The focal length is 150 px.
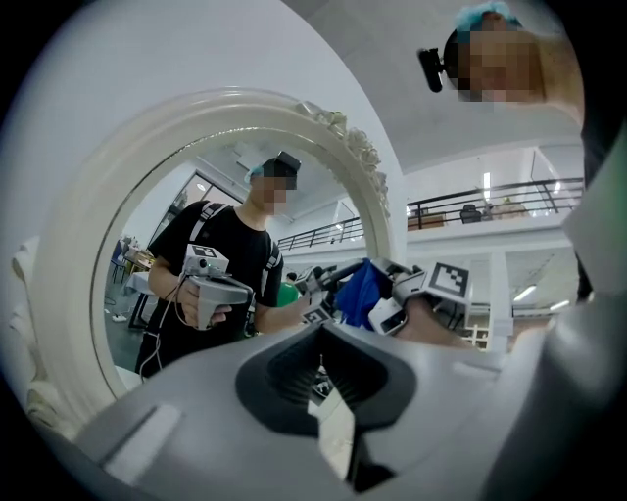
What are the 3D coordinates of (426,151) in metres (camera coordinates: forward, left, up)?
(2.365, -2.390, 2.205)

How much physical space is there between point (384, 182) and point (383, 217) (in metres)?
0.081

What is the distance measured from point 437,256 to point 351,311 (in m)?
2.231

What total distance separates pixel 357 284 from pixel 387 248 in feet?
0.410

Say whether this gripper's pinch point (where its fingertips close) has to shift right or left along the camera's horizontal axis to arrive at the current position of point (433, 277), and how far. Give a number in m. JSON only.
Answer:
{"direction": "right", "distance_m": 0.151}

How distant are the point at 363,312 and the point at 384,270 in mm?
82

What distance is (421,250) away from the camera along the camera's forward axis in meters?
1.956

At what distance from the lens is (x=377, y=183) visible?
0.293m

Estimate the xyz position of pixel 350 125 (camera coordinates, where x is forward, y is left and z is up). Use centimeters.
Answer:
(22.2, -6.4, 23.9)

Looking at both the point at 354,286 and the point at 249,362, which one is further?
the point at 354,286

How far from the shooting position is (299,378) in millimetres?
79

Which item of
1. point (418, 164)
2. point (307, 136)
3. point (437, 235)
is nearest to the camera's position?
point (307, 136)

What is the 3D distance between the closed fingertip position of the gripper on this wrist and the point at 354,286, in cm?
18.4

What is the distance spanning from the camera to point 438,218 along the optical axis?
2.059 metres

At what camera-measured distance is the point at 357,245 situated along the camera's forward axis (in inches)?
122.21

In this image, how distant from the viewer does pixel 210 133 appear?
0.370 feet

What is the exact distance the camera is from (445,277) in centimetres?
15.8

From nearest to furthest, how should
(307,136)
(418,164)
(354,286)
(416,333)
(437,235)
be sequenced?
(416,333) < (307,136) < (354,286) < (437,235) < (418,164)

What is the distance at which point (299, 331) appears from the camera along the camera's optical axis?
0.093 m

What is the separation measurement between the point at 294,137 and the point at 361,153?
13.6 cm

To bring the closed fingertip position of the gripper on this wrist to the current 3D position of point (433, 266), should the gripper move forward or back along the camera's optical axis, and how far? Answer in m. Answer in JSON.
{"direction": "forward", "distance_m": 0.069}

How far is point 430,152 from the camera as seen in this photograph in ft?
7.649

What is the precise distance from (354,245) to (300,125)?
3109 millimetres

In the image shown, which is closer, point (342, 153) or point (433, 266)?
point (433, 266)

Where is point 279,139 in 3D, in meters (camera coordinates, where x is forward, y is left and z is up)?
(0.192, 0.056, 0.176)

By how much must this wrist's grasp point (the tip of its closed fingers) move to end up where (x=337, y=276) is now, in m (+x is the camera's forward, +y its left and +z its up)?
(0.211, -0.040, 0.001)
